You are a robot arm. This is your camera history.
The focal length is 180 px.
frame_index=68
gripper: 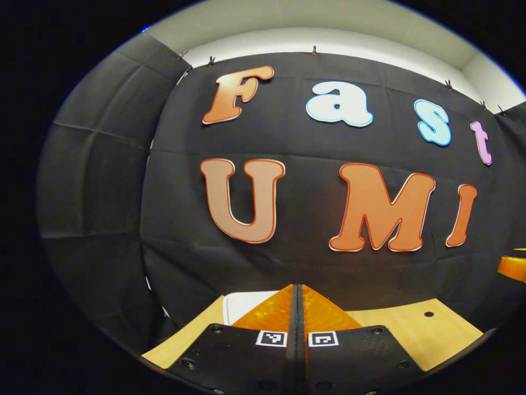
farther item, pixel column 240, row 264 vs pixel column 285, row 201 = Pixel column 240, row 264.
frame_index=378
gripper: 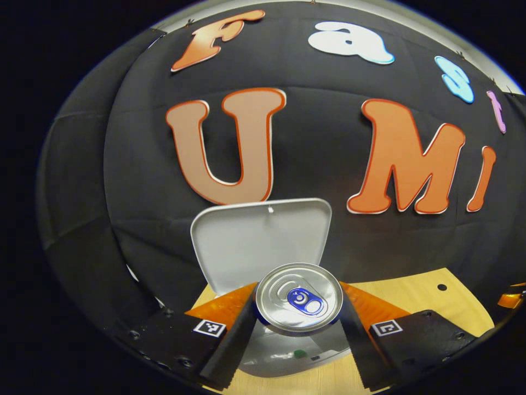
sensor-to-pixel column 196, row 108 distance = 0.375 m.
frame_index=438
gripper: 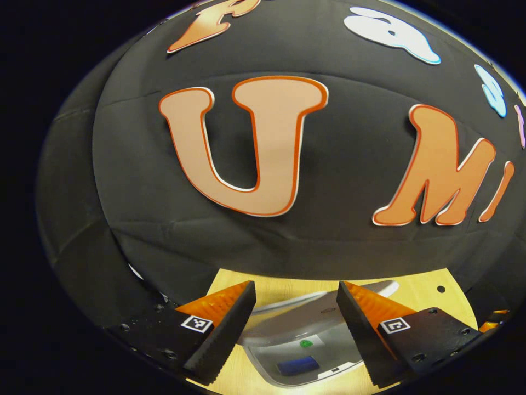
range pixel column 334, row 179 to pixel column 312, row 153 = 0.071 m.
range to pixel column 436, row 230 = 0.320 m.
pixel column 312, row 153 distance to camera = 0.290 m.
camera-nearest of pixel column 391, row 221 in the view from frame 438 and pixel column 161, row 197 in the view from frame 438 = Pixel column 391, row 221 in the view from frame 438.
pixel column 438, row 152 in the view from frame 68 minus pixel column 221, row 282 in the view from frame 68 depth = -0.305 m.
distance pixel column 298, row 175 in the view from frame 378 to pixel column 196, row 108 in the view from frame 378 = 0.324 m.
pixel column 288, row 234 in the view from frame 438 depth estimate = 0.422 m.
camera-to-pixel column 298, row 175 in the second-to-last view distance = 0.388 m.
